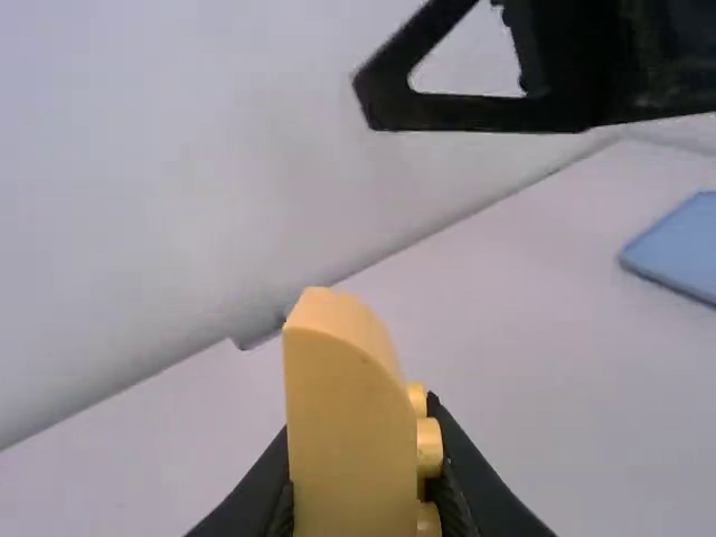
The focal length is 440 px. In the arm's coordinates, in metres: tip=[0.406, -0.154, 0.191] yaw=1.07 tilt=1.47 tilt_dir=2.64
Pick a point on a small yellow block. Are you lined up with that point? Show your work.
Small yellow block: at (341, 415)
Spot straight below the gripper: (369, 431)
Offset right in the picture: about -0.002 m
Offset up in the picture: about -0.019 m (measured parallel to the ground, though from here the point appears above the landing spot)
Picture right, in the arm's axes = (cos(yaw), sin(yaw)) = (cos(1.07), sin(1.07)) = (0.480, 0.877)
Picture up, in the arm's axes = (-sin(yaw), cos(yaw)) = (-0.877, 0.480)
Move = offset right * picture right + offset up * picture up = -0.002 * (0.480, 0.877) + (-0.019) * (-0.877, 0.480) = (0.016, -0.011) m
Goal = tip + move = (0.406, -0.154) + (0.016, -0.011) = (0.422, -0.165) m
Distance to move = sqrt(0.016^2 + (-0.011)^2) = 0.019 m
Lined up (within 0.02 m)? 0.019 < 0.02, so yes
